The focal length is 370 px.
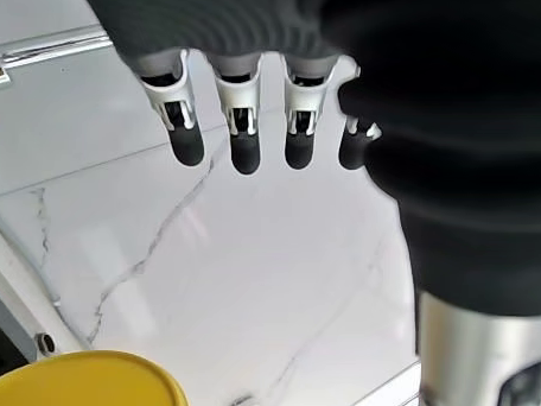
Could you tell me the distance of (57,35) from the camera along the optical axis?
0.387 meters

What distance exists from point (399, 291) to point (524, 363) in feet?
3.022

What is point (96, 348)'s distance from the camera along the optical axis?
23.05 inches

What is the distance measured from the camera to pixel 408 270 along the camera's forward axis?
2.946ft

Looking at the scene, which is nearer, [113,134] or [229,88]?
[229,88]

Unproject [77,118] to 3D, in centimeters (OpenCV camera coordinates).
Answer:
(-23.2, -10.0, 47.6)

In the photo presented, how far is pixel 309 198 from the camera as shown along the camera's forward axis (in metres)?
0.678

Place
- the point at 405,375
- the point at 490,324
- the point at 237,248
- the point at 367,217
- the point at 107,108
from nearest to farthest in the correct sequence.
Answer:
the point at 490,324 → the point at 107,108 → the point at 237,248 → the point at 367,217 → the point at 405,375

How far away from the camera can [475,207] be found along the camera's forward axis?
5.0cm

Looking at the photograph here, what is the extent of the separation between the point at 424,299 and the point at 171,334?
2.121 ft

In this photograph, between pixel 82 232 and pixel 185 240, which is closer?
pixel 82 232

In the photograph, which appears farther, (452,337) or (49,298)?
(49,298)

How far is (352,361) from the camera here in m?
0.932

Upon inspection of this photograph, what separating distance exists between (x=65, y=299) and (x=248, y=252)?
28.2 centimetres

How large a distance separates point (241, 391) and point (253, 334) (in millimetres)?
150

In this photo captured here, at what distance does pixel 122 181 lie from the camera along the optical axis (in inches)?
20.54

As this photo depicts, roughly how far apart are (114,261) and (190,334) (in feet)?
0.663

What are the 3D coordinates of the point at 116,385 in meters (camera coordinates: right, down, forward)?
(-0.125, 0.148, 0.298)

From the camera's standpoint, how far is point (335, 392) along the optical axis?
94.8 cm

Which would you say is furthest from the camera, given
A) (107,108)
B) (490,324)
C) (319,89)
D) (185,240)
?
(185,240)

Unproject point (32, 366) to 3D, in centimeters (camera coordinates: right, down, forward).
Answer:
(-20.7, 14.3, 32.6)

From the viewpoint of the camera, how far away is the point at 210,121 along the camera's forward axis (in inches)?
21.56

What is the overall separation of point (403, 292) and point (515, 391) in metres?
0.933
